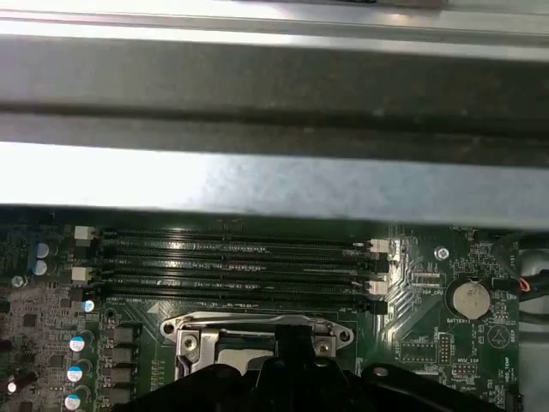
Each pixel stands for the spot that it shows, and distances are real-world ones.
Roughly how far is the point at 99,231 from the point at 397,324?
16.4cm

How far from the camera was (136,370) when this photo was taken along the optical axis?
0.178 m

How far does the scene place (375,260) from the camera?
0.170m

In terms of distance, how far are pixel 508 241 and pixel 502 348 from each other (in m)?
0.058

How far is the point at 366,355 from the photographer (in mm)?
181

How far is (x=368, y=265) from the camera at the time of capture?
6.83 inches

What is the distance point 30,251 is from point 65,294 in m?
0.031

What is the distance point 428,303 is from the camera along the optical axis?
0.184 metres

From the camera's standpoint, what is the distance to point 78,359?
0.178 metres

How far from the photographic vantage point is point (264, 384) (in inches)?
3.91

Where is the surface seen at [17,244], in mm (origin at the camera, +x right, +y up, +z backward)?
(-138, -19, -182)

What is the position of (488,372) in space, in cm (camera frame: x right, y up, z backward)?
(11.7, -8.8, -18.2)

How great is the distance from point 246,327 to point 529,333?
166 mm

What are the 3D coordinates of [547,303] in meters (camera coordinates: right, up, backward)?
(0.165, -0.056, -0.201)

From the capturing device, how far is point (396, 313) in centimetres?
18.3

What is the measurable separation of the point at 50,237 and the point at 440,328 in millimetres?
216

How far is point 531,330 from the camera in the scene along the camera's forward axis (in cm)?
19.8

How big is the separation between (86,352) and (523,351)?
246 millimetres
